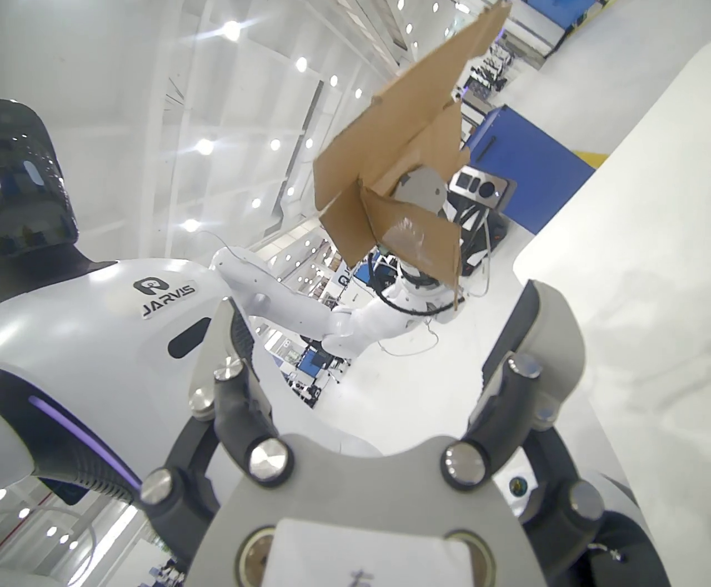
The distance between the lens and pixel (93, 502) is 345.8 centimeters.
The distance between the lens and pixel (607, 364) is 33.7 centimeters.
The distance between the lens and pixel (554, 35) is 411.7 centimeters.
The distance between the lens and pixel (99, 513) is 343.6 centimeters.
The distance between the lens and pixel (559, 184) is 133.5 centimeters.
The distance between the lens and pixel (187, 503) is 6.0 centimeters.
